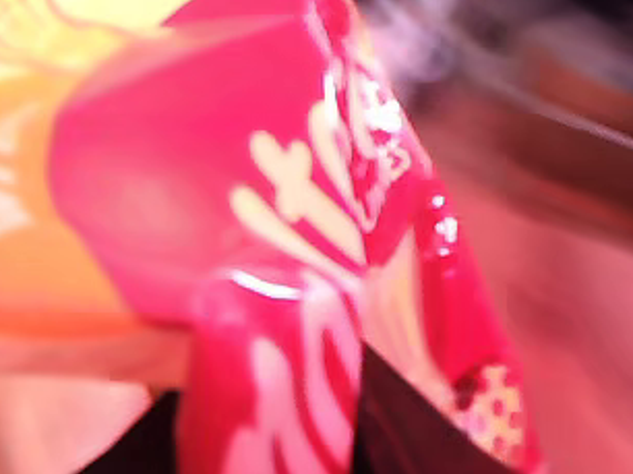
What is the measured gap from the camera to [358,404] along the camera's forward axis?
10.8 cm

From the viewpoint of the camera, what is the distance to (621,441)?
495 millimetres

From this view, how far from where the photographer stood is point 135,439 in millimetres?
100

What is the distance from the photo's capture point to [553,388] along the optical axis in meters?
0.52

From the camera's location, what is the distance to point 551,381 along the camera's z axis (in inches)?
20.41

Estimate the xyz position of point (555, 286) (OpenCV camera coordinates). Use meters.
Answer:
(0.143, 0.029, 0.577)

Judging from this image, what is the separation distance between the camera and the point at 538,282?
1.895 ft

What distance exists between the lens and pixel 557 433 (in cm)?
49.3

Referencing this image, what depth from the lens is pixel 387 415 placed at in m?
0.11

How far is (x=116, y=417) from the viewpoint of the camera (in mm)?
352
